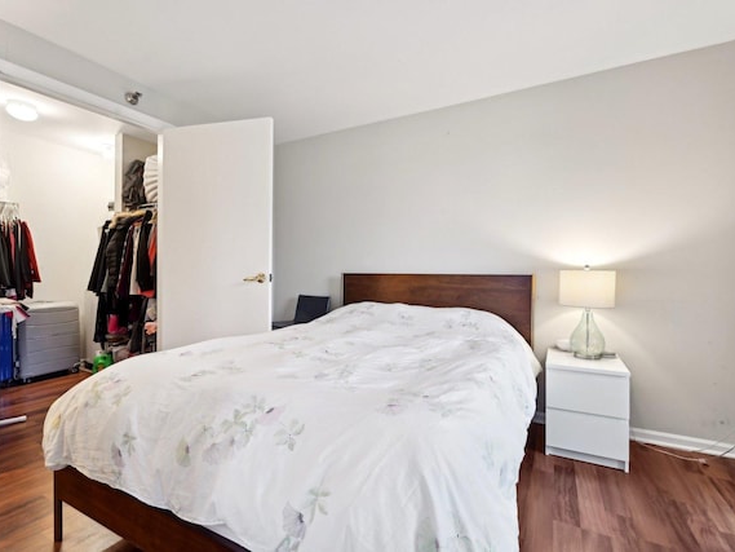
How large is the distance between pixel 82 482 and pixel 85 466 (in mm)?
121

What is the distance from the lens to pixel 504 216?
2596 mm

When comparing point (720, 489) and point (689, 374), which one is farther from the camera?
point (689, 374)

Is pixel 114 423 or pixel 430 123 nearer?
pixel 114 423

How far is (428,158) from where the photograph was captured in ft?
9.46

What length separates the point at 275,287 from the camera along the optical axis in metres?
3.66

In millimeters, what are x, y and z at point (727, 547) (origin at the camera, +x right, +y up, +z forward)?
(1330, -1000, 1337)

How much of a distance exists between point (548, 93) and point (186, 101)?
2.60 meters

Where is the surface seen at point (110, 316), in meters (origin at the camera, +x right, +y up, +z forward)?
(-2.25, -0.35, 3.33)

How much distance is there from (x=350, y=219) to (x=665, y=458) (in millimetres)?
2625

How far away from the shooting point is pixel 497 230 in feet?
8.58

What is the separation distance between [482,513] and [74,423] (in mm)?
1306

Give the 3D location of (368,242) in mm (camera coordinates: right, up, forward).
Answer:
(15, 282, 3132)

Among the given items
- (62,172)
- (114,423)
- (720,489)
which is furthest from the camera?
(62,172)

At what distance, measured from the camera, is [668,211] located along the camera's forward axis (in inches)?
84.6

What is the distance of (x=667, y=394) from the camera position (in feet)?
7.06

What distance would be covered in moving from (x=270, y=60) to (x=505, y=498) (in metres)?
2.47

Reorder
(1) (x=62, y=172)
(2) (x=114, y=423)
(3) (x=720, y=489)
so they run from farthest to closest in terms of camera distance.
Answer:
(1) (x=62, y=172), (3) (x=720, y=489), (2) (x=114, y=423)

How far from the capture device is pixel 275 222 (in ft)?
12.1

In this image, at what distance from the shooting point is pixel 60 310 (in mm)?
3648

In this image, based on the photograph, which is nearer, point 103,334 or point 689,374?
point 689,374

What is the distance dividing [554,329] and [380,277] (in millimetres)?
1300

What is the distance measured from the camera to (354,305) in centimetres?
271
